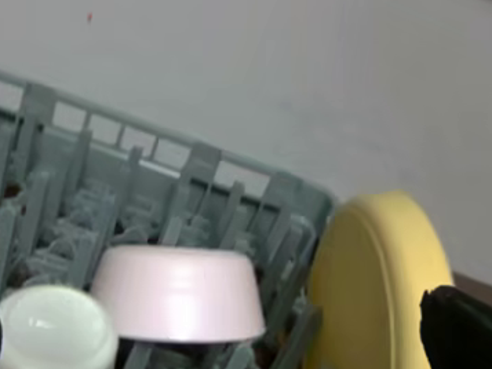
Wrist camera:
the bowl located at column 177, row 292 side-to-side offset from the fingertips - left by 1.6 cm
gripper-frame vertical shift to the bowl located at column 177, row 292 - down by 10.2 cm
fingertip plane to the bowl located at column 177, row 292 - 11.6 cm
